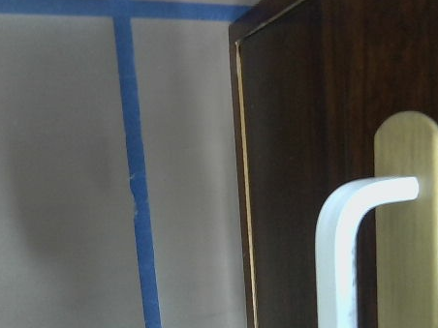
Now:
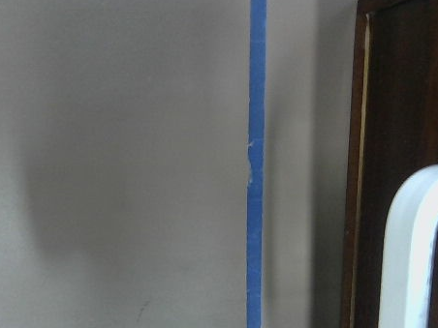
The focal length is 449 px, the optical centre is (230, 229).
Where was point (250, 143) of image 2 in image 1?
[131, 176]
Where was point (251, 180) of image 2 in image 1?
[137, 212]
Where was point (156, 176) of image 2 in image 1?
[33, 217]
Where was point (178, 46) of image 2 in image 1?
[44, 87]
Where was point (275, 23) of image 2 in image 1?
[145, 57]
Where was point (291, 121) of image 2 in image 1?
[172, 151]
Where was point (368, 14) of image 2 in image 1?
[237, 42]
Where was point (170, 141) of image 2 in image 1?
[44, 181]
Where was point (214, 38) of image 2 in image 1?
[81, 76]
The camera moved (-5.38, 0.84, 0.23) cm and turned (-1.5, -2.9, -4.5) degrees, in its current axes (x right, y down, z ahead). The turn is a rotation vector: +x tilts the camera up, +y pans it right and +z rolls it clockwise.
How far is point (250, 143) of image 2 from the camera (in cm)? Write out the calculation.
In image 1: (131, 176)
Lens distortion: small
Without the rotation = (131, 176) rotated by (1.5, 2.9, 4.5) degrees = (159, 158)
Disparity in x = 159 - 250 = -91 px
Pixels from centre = 159 - 230 = -71 px
Depth = (focal length · move right - pixels from centre · move ahead) / disparity = (449 · (-5.38) - (-71) · 0.23) / (-91) = (-2415.62 - (-16.33)) / (-91) = -2399.29 / (-91) = 26.4 cm
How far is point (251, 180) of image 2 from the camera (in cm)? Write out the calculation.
In image 1: (137, 212)
Lens distortion: small
Without the rotation = (137, 212) rotated by (1.5, 2.9, 4.5) degrees = (162, 194)
Disparity in x = 162 - 251 = -89 px
Pixels from centre = 162 - 230 = -68 px
Depth = (focal length · move right - pixels from centre · move ahead) / disparity = (449 · (-5.38) - (-68) · 0.23) / (-89) = (-2415.62 - (-15.64)) / (-89) = -2399.98 / (-89) = 27.0 cm
